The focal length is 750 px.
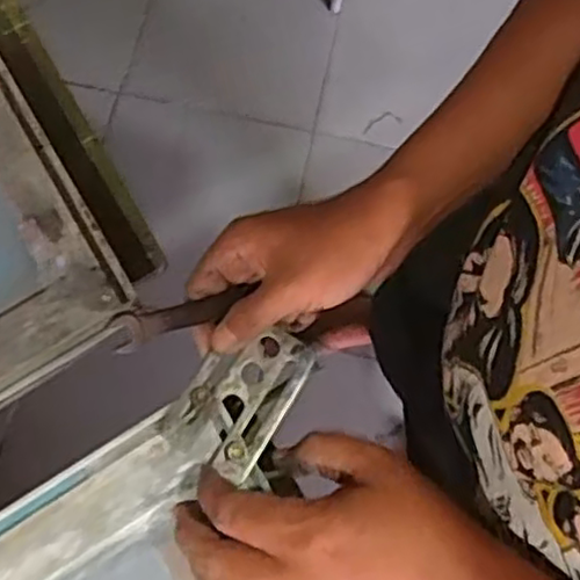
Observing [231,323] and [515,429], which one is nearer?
[515,429]

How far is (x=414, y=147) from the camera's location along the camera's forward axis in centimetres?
40.5

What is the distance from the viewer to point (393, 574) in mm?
363

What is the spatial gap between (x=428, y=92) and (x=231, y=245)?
45.10 inches

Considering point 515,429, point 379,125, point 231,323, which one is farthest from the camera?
point 379,125

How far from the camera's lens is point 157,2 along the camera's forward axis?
1.471 metres

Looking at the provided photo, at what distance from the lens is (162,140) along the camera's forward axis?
140.4 centimetres

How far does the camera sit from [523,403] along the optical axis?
0.344 metres

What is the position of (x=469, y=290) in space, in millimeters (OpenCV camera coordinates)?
(100, -3, 434)

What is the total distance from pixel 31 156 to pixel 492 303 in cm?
27.7

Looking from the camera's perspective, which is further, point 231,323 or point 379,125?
point 379,125

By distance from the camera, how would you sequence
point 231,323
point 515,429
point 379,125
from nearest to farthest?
point 515,429 < point 231,323 < point 379,125

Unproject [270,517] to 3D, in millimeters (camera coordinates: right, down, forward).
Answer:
(-9, 97, 363)

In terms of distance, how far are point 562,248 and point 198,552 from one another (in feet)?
0.710

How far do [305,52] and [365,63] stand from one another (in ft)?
0.416

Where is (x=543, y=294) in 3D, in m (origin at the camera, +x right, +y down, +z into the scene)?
(0.110, -0.001, 0.339)

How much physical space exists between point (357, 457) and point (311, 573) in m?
0.056

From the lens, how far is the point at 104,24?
1618mm

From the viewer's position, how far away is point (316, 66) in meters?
1.494

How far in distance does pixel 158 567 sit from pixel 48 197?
21.0 centimetres

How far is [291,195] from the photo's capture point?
142.6cm

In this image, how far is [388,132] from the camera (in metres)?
1.457
